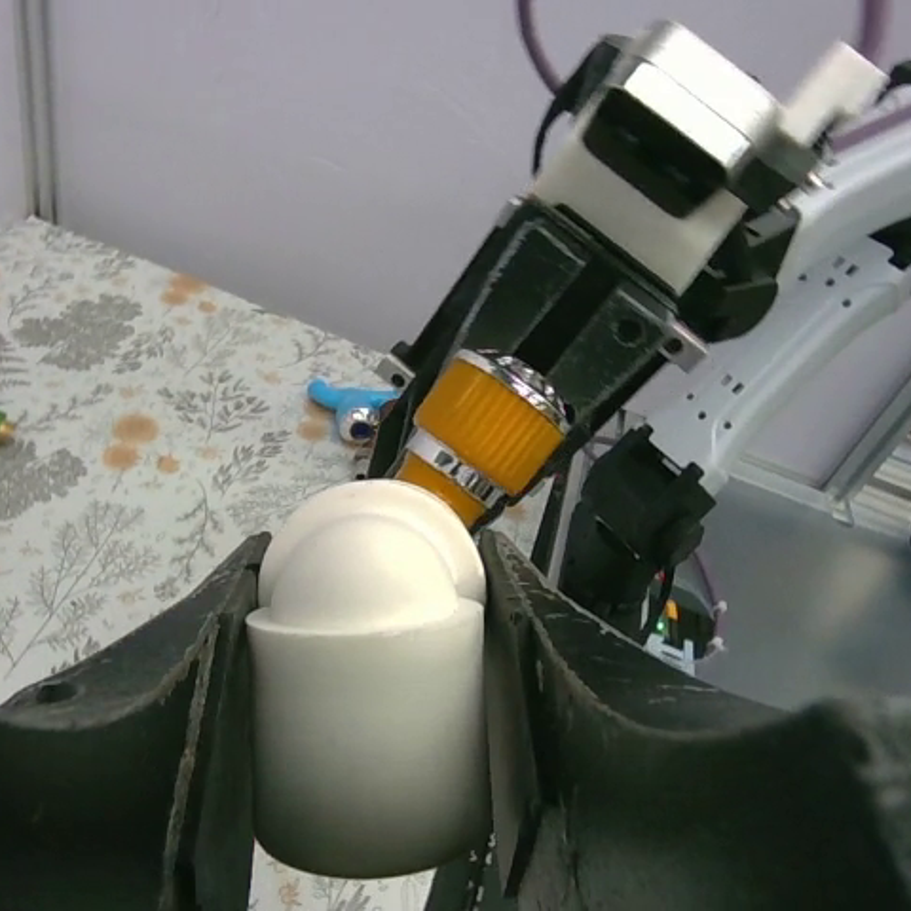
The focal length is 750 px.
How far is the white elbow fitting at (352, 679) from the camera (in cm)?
11.0
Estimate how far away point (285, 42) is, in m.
0.758
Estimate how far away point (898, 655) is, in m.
0.653
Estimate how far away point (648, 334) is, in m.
0.220
